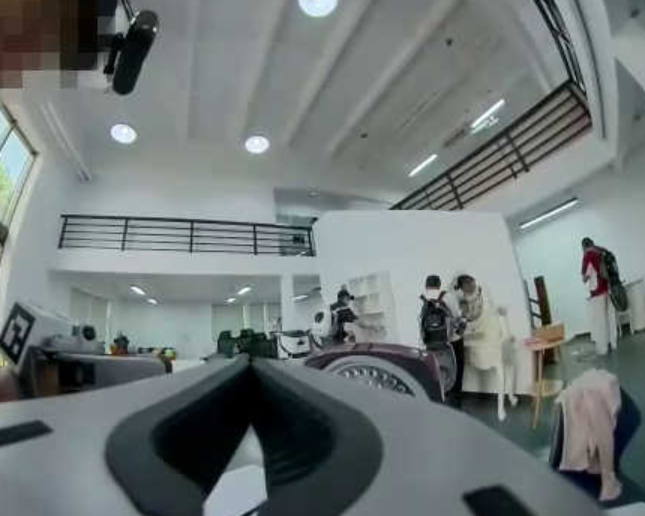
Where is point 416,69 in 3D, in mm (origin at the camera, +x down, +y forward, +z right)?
(-4274, 4446, 2461)

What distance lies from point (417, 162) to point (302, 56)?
5.463 metres

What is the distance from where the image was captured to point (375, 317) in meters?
3.897

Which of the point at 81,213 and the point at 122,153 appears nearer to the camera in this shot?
the point at 81,213

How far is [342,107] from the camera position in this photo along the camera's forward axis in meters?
5.399

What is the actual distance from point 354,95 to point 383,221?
141.82 inches

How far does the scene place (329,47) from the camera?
3.798 metres

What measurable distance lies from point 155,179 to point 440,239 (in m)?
5.909

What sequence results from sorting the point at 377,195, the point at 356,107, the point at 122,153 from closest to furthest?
the point at 122,153 < the point at 356,107 < the point at 377,195

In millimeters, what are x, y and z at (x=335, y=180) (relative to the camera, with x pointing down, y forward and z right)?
(-2438, 7122, 464)

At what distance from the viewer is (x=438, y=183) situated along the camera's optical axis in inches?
188.60

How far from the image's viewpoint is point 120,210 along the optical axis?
367.6 cm

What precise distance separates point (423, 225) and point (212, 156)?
204.46 inches

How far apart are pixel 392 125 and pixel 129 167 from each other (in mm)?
7191

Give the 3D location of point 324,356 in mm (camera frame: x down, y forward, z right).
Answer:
(184, 416, 10)

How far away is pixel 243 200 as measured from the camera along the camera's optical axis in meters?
5.381

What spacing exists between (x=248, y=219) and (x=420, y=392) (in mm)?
5482

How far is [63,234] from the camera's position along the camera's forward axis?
2.812 meters

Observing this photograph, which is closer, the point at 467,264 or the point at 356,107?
the point at 467,264

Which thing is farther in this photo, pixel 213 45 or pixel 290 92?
pixel 290 92

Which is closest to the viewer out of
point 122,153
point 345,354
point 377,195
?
point 345,354

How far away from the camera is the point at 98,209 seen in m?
3.386

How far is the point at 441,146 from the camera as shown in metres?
7.002
